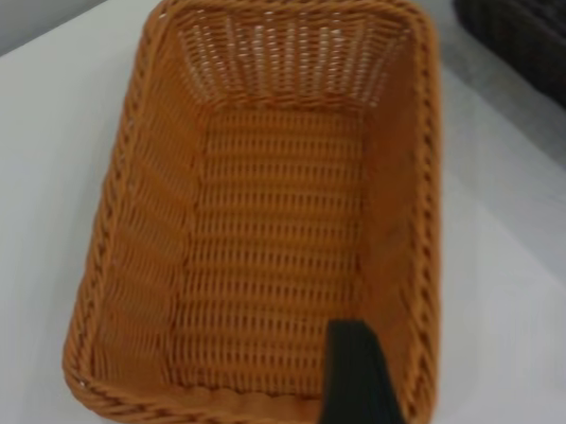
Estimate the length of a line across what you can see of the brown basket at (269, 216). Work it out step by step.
Physical size ~ 20.4 cm
Opposite edges: (95, 220), (439, 233)
Size in pixels = sqrt((439 - 95)**2 + (233 - 220)**2) = 344 px
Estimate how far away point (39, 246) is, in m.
0.505
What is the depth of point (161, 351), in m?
0.434
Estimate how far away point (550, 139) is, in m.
0.495
